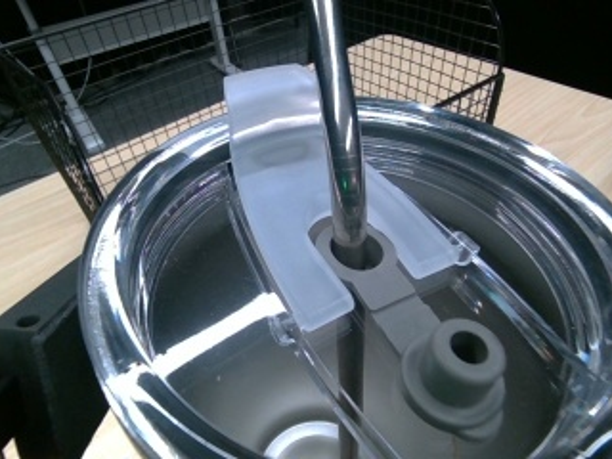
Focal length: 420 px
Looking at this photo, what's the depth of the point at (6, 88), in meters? about 1.859 m
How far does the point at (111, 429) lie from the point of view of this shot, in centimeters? about 25.5 cm
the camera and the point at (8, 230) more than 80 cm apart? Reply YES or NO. NO
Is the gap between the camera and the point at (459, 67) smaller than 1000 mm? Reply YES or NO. YES
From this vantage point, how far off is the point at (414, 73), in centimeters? about 57.8 cm
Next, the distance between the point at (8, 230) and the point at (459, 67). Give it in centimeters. about 58.3 cm
